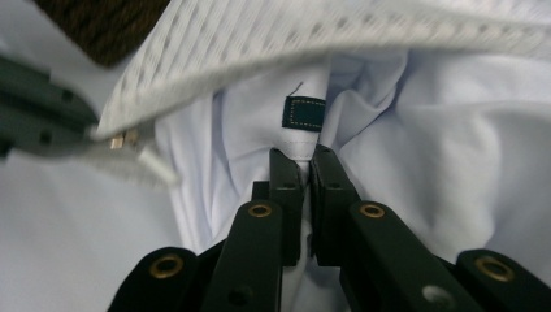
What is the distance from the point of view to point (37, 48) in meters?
0.198

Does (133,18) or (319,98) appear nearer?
(319,98)

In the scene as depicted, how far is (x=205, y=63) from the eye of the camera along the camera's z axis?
0.085 m

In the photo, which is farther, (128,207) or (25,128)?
(128,207)

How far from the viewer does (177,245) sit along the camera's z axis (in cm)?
16.1

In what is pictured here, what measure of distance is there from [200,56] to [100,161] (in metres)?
0.053

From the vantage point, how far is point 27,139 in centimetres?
8.2

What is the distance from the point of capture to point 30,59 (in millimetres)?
196

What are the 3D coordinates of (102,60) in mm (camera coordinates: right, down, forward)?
(-115, -63, 187)

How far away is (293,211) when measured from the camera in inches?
3.10

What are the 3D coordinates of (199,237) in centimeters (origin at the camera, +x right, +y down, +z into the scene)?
(-3.7, 4.0, 13.9)

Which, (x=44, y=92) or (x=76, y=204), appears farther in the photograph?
(x=76, y=204)

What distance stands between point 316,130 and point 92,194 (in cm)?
15.0

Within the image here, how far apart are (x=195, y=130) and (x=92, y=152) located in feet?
0.130

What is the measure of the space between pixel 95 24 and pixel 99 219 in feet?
0.380

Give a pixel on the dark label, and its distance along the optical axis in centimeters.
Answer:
(306, 112), 9.3 centimeters

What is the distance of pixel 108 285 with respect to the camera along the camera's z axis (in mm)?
157

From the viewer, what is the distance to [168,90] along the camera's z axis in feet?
0.285
